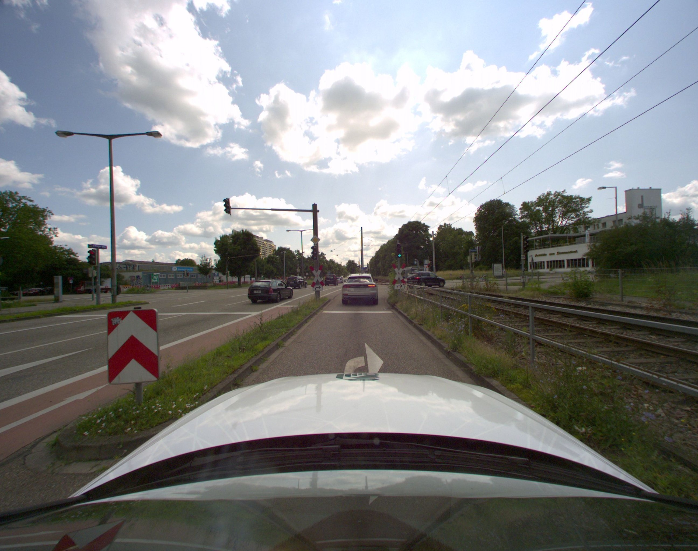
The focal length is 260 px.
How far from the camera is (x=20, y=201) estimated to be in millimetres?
43768

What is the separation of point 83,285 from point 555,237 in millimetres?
88122

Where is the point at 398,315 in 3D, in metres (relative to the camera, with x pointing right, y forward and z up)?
(1.77, 10.29, -1.62)

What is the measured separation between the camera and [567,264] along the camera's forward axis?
45968mm

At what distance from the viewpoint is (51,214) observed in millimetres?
45750

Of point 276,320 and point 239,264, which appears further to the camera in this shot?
point 239,264

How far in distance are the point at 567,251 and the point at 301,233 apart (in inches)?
1869

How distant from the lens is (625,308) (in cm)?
949

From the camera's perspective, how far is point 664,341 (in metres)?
5.30

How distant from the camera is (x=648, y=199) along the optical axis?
57312mm

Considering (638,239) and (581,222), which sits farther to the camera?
(581,222)

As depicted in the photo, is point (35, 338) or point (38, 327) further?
point (38, 327)

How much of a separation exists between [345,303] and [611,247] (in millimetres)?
16280

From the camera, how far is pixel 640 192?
57.2 metres

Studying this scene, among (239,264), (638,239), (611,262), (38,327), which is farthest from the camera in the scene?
(239,264)

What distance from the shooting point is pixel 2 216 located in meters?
41.8

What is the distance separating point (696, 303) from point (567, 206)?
2556 inches

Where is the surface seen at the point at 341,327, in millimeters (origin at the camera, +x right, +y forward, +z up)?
(-387, 7871, -1603)

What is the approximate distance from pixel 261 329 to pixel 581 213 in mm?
79193

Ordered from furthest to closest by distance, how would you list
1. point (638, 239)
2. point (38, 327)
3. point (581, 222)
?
point (581, 222) > point (638, 239) > point (38, 327)

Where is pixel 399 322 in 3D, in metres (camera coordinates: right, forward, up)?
(1.51, 8.58, -1.59)

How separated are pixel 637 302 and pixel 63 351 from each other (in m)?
17.5

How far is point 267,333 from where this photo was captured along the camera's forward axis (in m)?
5.96
